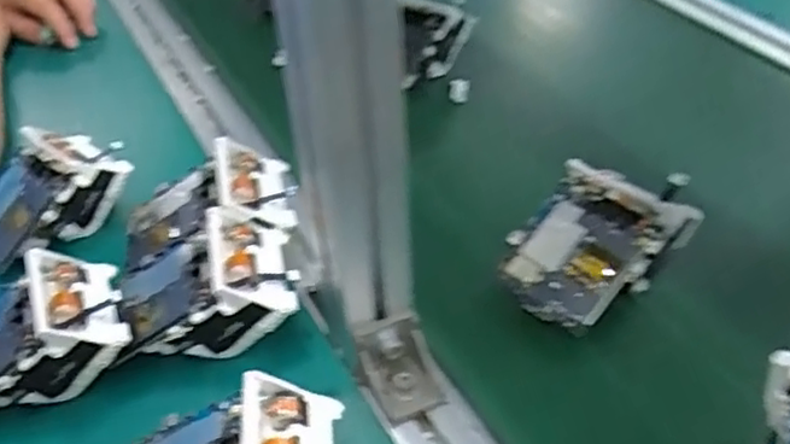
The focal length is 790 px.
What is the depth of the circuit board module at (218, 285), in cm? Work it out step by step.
Edges: (120, 278), (298, 278)
True span ≈ 10.7 cm
Span in the image = 298 − 120 = 178 px
Depth = focal length × true span / span in the image = 790 × 10.7 / 178 = 47.5 cm
